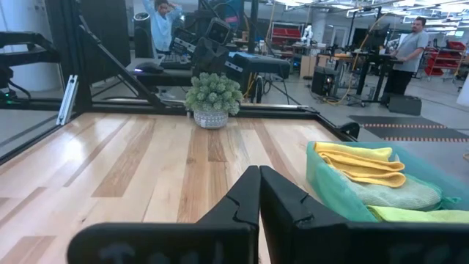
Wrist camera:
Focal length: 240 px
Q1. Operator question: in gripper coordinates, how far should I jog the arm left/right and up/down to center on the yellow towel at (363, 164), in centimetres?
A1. right 20.7 centimetres; down 13.5 centimetres

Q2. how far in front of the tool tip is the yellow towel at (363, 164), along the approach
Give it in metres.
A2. 0.262 metres

